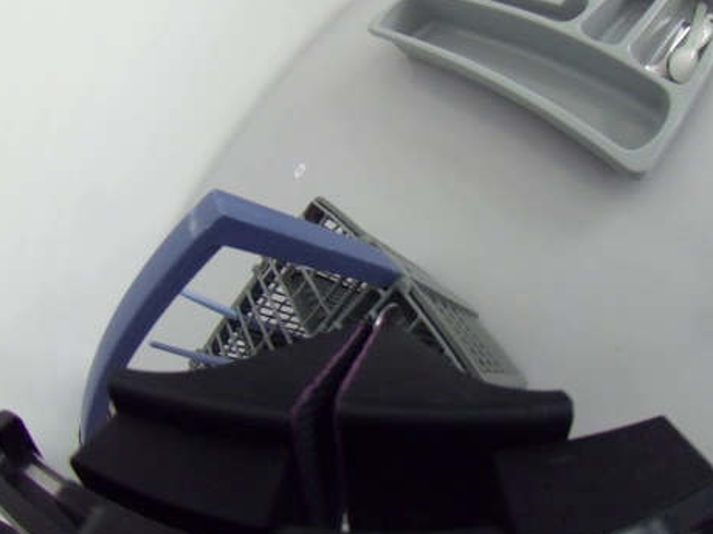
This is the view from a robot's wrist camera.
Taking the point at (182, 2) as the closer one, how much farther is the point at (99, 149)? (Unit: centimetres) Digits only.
8.4
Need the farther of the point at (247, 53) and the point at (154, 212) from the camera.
point at (154, 212)
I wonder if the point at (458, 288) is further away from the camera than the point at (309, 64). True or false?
False
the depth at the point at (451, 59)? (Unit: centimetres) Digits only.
26.8
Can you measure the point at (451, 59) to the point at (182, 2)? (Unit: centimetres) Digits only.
48.9
